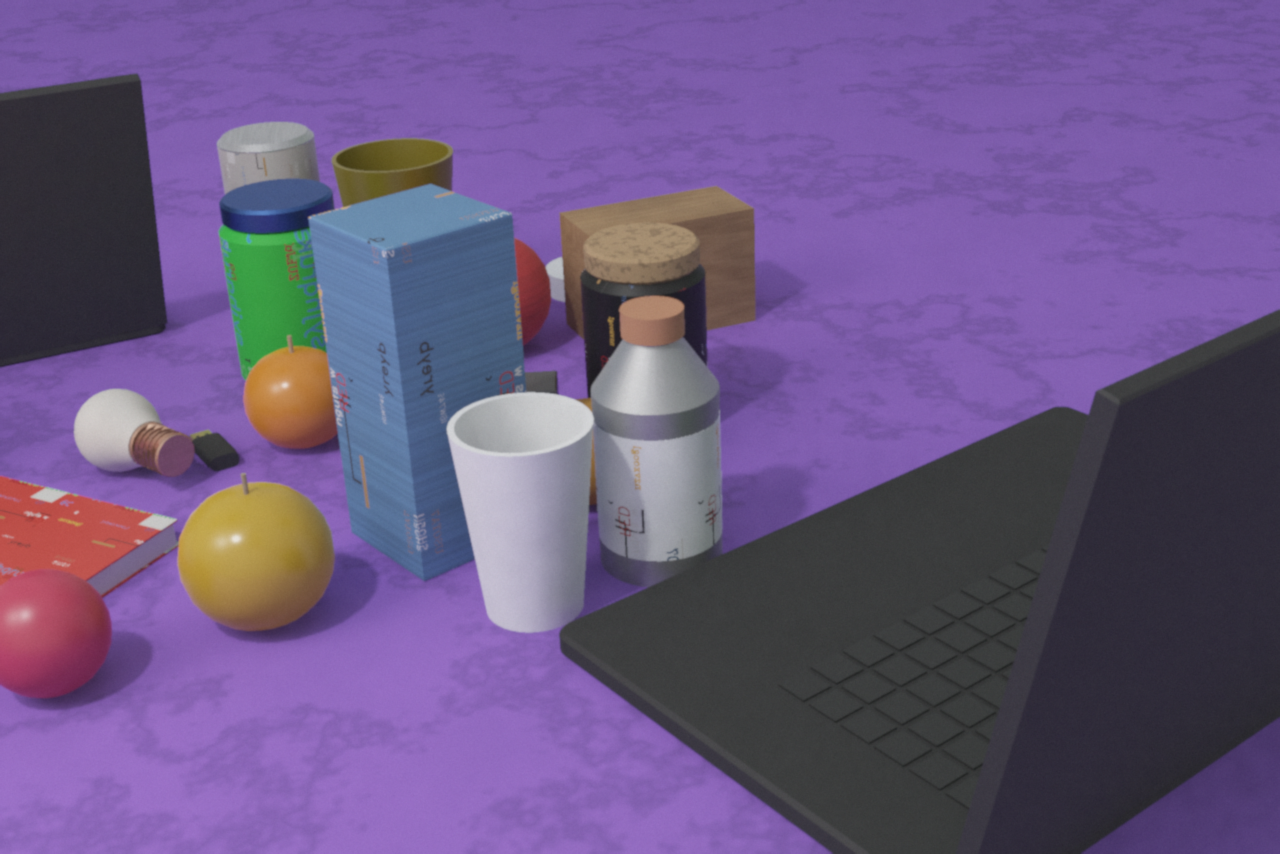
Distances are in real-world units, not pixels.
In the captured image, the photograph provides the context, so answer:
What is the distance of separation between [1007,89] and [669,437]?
1.00m

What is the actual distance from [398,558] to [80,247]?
1.227 feet

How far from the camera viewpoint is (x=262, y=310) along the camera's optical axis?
970 mm

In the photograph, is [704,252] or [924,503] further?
[704,252]

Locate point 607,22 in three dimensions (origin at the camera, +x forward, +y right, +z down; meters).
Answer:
(1.978, -0.040, -0.502)

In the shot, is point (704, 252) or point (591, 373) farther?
point (704, 252)

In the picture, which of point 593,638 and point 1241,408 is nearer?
point 1241,408

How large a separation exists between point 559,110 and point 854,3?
591mm

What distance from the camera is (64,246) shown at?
1.02 meters

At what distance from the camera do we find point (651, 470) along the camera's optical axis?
746 mm

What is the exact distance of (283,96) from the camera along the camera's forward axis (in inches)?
67.00

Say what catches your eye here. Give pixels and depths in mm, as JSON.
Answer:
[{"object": "bottle", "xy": [656, 449], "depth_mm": 741}, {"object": "jar", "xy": [272, 265], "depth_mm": 956}]

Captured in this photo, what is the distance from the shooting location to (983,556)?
0.77 meters

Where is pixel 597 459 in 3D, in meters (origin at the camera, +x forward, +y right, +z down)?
(0.766, -0.020, 0.016)

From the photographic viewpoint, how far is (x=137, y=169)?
39.62 inches

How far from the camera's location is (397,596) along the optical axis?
2.549 feet

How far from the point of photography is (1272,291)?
1087 millimetres

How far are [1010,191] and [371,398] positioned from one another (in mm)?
715
